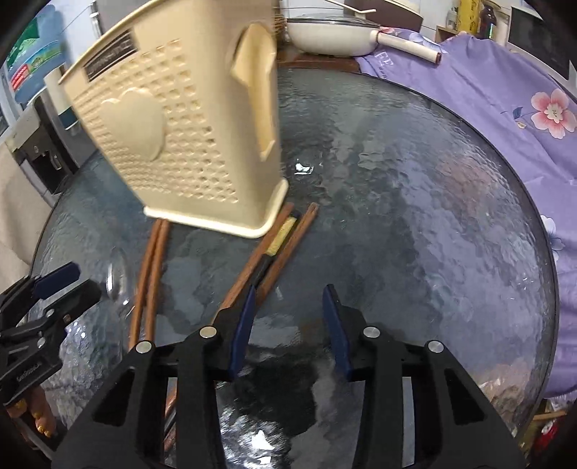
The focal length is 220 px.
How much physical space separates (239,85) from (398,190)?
159 millimetres

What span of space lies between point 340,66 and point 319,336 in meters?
0.615

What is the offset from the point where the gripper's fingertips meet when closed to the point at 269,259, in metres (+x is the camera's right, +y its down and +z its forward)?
(-0.013, -0.019, 0.014)

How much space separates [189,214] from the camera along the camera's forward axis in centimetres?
16.4

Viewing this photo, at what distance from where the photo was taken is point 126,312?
5.25 inches

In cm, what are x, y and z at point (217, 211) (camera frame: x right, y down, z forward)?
(-4.9, -1.5, 14.9)

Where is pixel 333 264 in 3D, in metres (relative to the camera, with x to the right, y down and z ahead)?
(0.031, 0.021, 0.147)

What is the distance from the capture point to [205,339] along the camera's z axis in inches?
2.64

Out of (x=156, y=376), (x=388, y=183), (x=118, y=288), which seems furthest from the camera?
(x=388, y=183)

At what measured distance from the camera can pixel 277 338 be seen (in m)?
0.122

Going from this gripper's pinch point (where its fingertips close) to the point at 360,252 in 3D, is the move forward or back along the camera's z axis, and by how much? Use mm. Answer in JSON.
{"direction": "forward", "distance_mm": 20}

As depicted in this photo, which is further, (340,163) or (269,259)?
(340,163)

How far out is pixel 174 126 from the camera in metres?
0.089

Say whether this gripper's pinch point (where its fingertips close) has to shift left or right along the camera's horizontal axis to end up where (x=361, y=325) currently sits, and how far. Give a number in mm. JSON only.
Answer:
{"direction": "right", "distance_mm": 29}

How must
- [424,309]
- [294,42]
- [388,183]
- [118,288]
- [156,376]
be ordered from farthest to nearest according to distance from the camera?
1. [294,42]
2. [388,183]
3. [118,288]
4. [424,309]
5. [156,376]

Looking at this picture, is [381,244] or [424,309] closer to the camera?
[424,309]

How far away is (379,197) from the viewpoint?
176 mm

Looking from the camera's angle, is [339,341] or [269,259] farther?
[269,259]

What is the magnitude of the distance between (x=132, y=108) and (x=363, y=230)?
170mm

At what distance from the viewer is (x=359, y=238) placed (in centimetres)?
15.6

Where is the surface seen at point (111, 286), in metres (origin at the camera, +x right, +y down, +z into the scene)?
(-0.155, 0.047, 0.146)

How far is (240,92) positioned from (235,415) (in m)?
0.167

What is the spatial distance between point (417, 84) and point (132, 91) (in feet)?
1.994

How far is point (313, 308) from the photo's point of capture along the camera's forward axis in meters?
0.131

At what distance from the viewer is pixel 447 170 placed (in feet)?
0.634

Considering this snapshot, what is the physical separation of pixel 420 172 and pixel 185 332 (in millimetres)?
249

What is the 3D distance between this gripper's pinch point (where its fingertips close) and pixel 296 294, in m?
0.009
